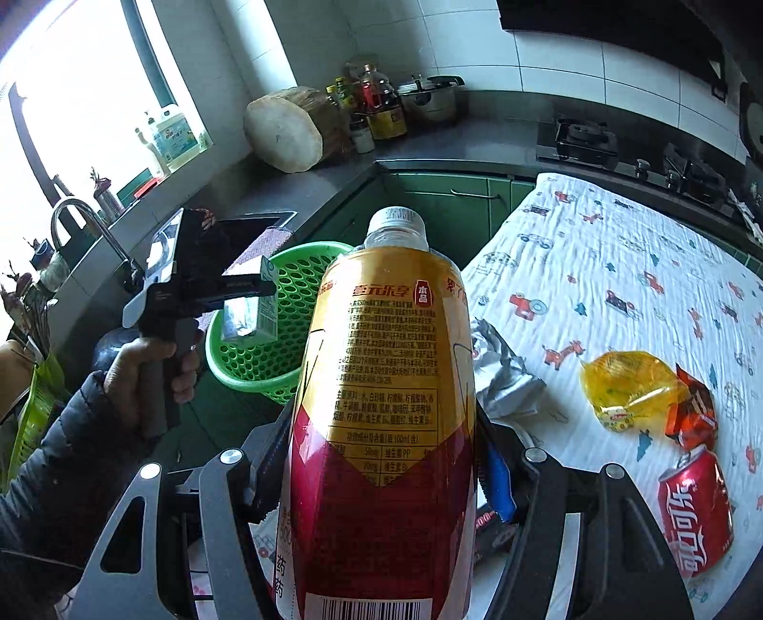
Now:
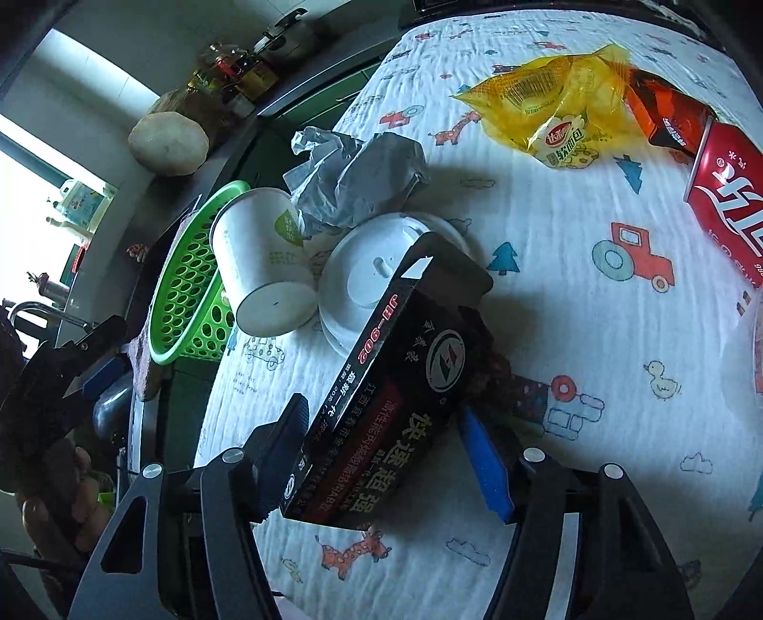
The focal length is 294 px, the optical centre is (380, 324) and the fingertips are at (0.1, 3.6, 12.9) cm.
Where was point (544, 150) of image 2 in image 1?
[605, 420]
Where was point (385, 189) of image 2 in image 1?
[513, 407]
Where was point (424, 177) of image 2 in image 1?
[535, 409]
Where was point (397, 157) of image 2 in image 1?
[531, 394]
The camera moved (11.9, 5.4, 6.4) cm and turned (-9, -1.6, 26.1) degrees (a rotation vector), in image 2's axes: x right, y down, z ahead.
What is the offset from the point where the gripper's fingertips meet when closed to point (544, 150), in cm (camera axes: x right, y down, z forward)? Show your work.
In image 1: (605, 420)
Lens distortion: too large to triangulate
Estimated depth ~ 12.1 cm
Right of the camera ~ 9.0 cm
Down from the camera ~ -9.5 cm
From the fingertips = (right, down, depth) - fingertips = (9.0, -9.5, 12.1) - (0.1, 3.6, 12.9) = (8.9, -13.1, -0.8) cm
Between the fingers? no
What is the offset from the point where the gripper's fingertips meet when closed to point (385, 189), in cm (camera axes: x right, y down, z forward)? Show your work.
In image 1: (513, 407)
Lens distortion: too large to triangulate
Estimated depth ~ 14.7 cm
Right of the camera ~ 0.3 cm
Down from the camera ~ -7.3 cm
From the fingertips = (right, down, depth) - fingertips = (0.3, -7.3, 14.7) - (0.1, 3.6, 12.9) = (0.2, -10.9, 1.8) cm
Between the fingers? no
